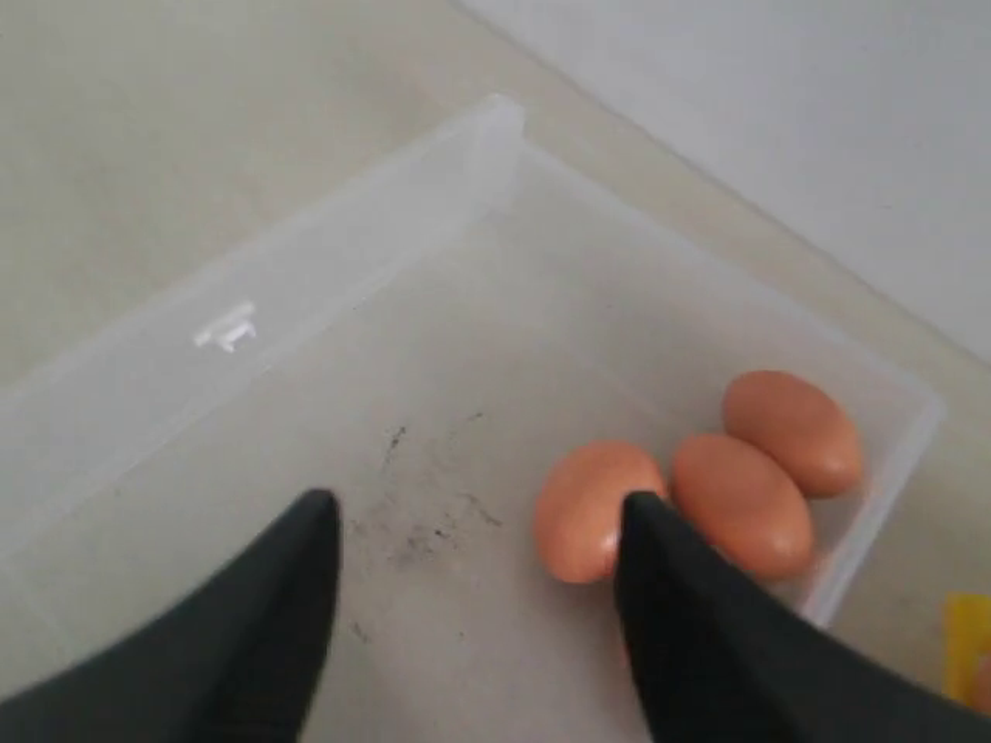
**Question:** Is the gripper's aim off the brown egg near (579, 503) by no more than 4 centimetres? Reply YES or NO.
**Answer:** NO.

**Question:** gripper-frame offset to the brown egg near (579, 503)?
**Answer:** Right 3.3 centimetres; down 7.8 centimetres; forward 13.3 centimetres.

